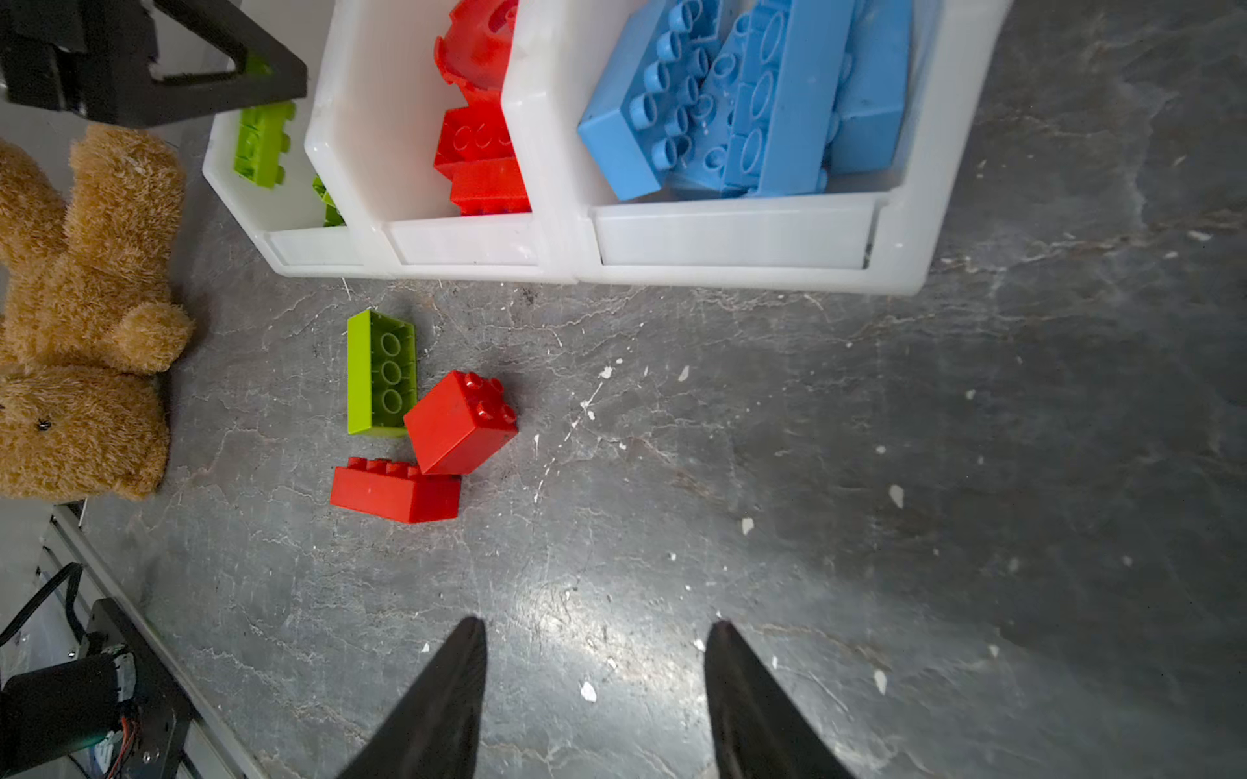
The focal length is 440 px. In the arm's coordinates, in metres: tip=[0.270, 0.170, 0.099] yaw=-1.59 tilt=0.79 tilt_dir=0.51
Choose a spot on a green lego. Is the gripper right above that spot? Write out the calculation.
Green lego: at (377, 371)
Going straight down, the gripper lands at: (708, 572)
Error right in the image ≈ -0.172 m
Error up in the image ≈ 0.087 m
Image right, in the arm's axes = (cos(yaw), sin(yaw)) = (cos(-1.59), sin(-1.59)) = (-0.019, -1.000)
Image up, in the arm's axes = (-sin(yaw), cos(yaw)) = (1.000, -0.019)
Move = error right · image right + error up · image up = -0.172 · (-0.019, -1.000) + 0.087 · (1.000, -0.019) = (0.090, 0.170) m
New position = tip + move = (0.270, 0.170) + (0.090, 0.170) = (0.360, 0.340) m
Length of the move = √(0.090² + 0.170²) = 0.192 m
Lined up (within 0.02 m)? 0.192 ≥ 0.02, so no
